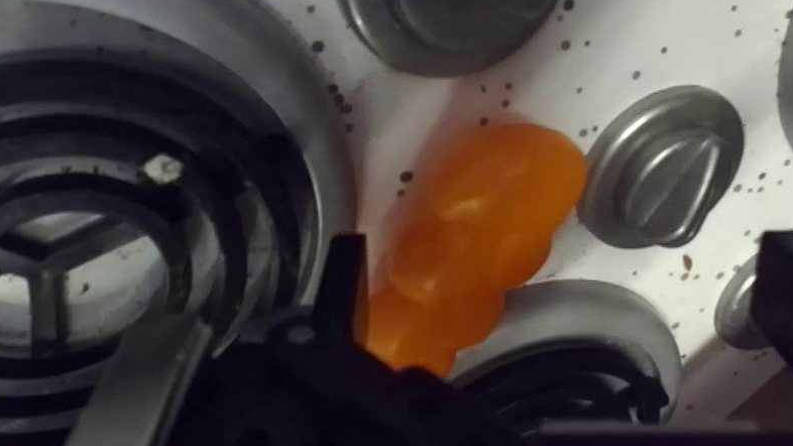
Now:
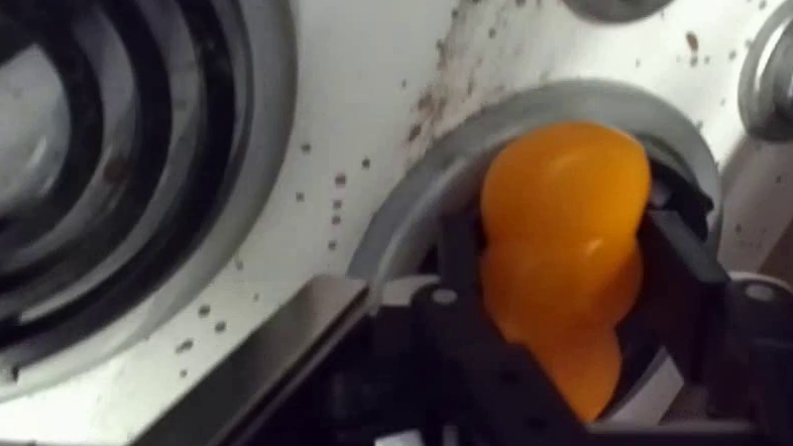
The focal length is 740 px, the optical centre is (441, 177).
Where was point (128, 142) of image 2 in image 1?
[200, 302]
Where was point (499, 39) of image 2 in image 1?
hidden
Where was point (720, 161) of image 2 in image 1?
[686, 355]
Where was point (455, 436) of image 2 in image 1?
on the gripper
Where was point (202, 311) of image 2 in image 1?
hidden
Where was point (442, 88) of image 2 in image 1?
hidden
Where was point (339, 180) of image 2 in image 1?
hidden
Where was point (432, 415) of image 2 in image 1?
on the gripper
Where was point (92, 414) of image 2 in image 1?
out of view
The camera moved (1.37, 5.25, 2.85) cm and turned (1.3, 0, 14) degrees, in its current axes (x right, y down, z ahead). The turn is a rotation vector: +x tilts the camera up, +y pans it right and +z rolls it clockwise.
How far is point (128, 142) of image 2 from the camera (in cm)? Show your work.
Match in image 1: (200, 302)
Lens distortion: small
With the camera's turn undone = (200, 302) rotated by (-1.3, 0, -14) degrees = (238, 374)
Shift in y = 374 − 142 = 232 px
Pixels from centre = 374 − 177 = 197 px
Depth = (focal length × move down − pixels from centre × move ahead) / shift = (740 × 5.25 − 197 × 2.85) / 232 = (3885 − 561.45) / 232 = 3323.55 / 232 = 14.3 cm
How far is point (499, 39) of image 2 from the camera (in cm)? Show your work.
Match in image 1: hidden, so can't triangulate
Estimated depth ≈ 18.6 cm
